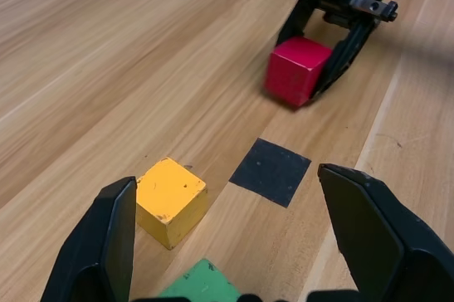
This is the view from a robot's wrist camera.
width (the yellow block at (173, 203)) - 50 mm
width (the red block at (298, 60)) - 44 mm
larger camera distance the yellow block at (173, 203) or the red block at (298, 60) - the red block
